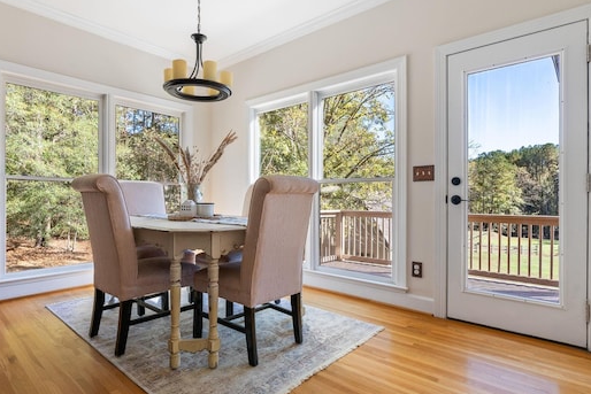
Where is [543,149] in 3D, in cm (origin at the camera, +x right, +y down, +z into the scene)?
(162, -31, 231)

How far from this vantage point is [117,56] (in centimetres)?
375

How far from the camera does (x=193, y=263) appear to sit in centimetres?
261

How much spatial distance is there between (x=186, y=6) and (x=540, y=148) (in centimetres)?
317

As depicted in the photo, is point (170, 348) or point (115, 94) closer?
point (170, 348)

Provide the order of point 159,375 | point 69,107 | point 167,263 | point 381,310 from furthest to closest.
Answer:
point 69,107 → point 381,310 → point 167,263 → point 159,375

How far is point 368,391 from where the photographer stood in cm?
164

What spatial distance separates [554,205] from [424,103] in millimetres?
1158

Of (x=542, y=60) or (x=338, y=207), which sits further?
(x=338, y=207)

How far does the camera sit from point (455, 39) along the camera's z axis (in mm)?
2654

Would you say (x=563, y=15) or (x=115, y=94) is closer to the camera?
(x=563, y=15)

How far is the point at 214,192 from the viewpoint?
4616mm

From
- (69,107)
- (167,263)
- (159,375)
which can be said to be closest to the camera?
(159,375)

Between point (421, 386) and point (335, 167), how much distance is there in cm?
224

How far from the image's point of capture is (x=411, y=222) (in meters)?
2.88

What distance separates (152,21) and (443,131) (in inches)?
119

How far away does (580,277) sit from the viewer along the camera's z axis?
2.16 meters

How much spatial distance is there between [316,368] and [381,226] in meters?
2.25

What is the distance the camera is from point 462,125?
2.60m

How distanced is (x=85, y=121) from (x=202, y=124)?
1.44 meters

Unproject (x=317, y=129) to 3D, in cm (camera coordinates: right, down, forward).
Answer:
(23, -72, 363)

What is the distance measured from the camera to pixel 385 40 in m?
3.05

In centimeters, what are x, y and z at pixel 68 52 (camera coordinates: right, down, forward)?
(-228, -145, 336)
